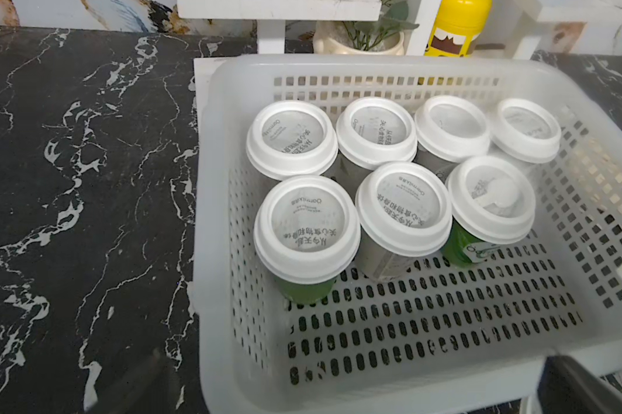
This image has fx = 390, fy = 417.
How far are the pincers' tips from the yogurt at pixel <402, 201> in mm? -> 198 mm.
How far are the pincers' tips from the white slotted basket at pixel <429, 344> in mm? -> 226 mm.
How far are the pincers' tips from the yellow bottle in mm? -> 394 mm.
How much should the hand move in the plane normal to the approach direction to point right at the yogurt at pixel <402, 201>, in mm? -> Right 30 mm, down 71 mm.
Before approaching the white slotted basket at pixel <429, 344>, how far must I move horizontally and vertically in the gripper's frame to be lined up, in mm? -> Right 52 mm, down 168 mm.
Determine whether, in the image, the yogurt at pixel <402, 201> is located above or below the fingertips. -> Above.
